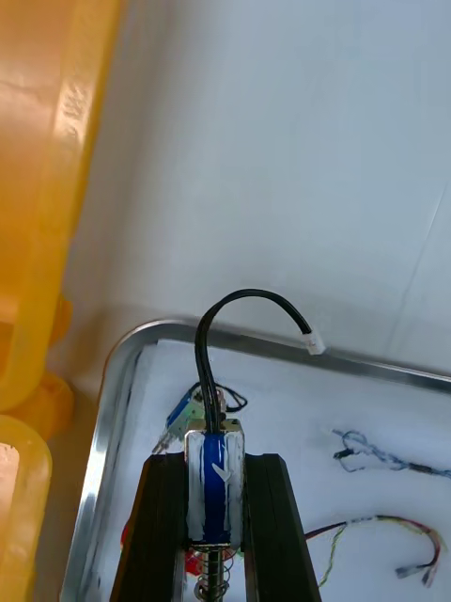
Determine the distance from the point at column 314, row 419 to the point at column 435, row 499. Answer in millimeters. Reply in plain English.
=> Measured in 3D, the distance from the point at column 314, row 419 to the point at column 435, row 499 is 130 millimeters.
does the point at column 435, row 499 sit closer to the lens than the point at column 289, row 44 does
=> No.
Please compare the point at column 294, row 337 and the point at column 79, row 80 and say which is nearer to the camera. Reply in plain English.
=> For the point at column 294, row 337 versus the point at column 79, row 80, closer to the camera is the point at column 79, row 80.
what is distance of the point at column 254, row 203 to the camera
Answer in millimeters. Reply in plain English.
=> The point at column 254, row 203 lies at roughly 229 millimeters from the camera.
Say the depth of the point at column 314, row 419. Answer in millimeters. Reply in plain English.
=> The picture puts the point at column 314, row 419 at a depth of 264 millimeters.
the depth at the point at column 171, row 248, in millimeters? Reply in plain English.
=> From where the picture was taken, the point at column 171, row 248 is about 229 millimeters away.
How far is the point at column 254, row 203 away from the point at column 294, row 337, in millimeters? Reply in plain English.
=> A straight line from the point at column 254, row 203 to the point at column 294, row 337 would be 93 millimeters long.
